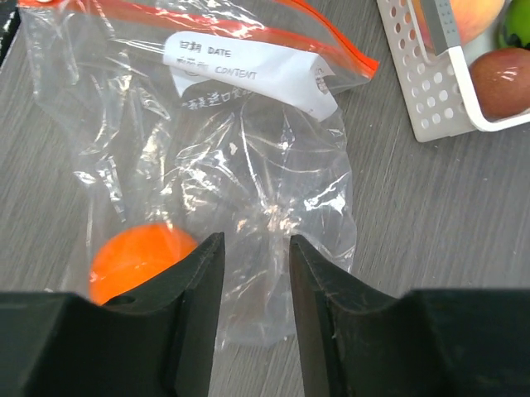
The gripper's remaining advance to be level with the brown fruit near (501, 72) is 0.181 metres.
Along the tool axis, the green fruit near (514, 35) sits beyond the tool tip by 0.222 metres.
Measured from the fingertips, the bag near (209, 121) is 0.161 metres away.
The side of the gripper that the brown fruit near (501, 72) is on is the right.
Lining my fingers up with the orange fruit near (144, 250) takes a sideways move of 0.070 metres to the left.
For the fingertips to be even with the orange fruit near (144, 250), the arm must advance 0.024 metres.
